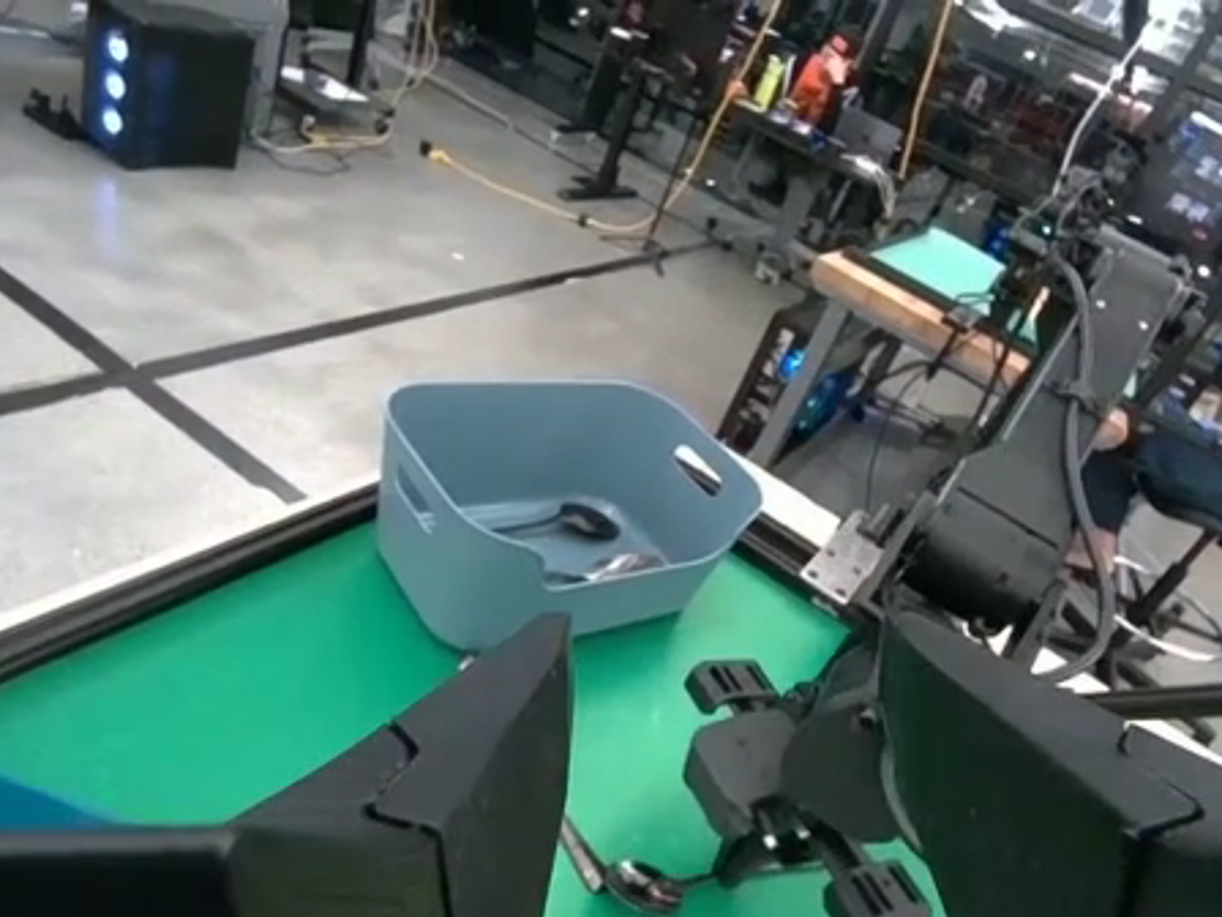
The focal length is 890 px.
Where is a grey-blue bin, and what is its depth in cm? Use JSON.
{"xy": [503, 448], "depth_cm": 71.3}
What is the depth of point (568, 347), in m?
3.01
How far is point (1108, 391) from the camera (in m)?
0.44
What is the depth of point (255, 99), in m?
3.29
